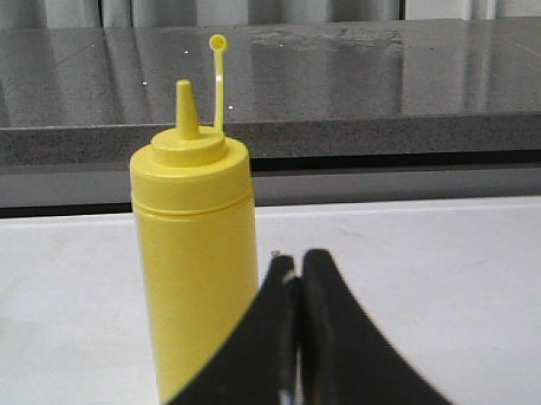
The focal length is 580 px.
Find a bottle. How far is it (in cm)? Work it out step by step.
Position in the image: (191, 187)
Edge pixels: (137, 225), (253, 211)
Apparent size = √((253 - 137)² + (225 - 211)²) = 117 px
Actual size ≈ 6.0 cm
Depth = focal length · actual size / apparent size = 580 · 6.0 / 117 = 29.7 cm
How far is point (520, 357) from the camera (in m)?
0.392
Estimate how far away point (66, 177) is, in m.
0.602
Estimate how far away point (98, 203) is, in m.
0.614
